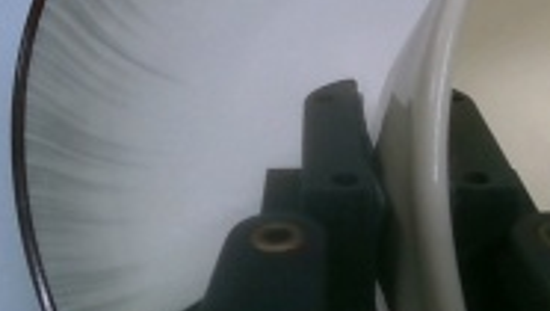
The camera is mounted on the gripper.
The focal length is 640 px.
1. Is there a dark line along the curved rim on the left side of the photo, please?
Yes, there is.
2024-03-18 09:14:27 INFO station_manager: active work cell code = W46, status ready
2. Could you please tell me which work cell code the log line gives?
W46
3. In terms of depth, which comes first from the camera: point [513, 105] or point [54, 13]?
Point [54, 13]
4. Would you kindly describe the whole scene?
This is a blurry close-up of pale, curved surfaces that look like dishes, one with a dark rim and grey streaks on the left and a cream one on the right. Dark mechanical parts with round holes rise from the bottom edge, on either side of the cream rim.
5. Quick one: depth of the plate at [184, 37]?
5.5in
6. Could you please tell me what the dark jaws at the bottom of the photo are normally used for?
Gripping and holding objects
